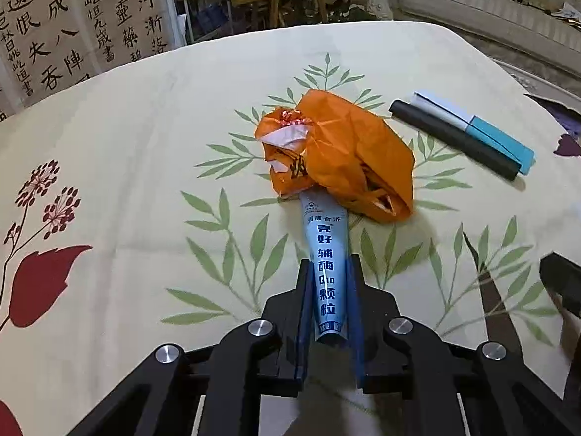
Someone faces the lens and wants the blue packet at [323, 215]. Starting from the black tube at [507, 167], which way should they reach, their right or left? Right
If the blue packet at [323, 215] were slid straight toward the black tube at [507, 167], would it move right or left across the image? Right
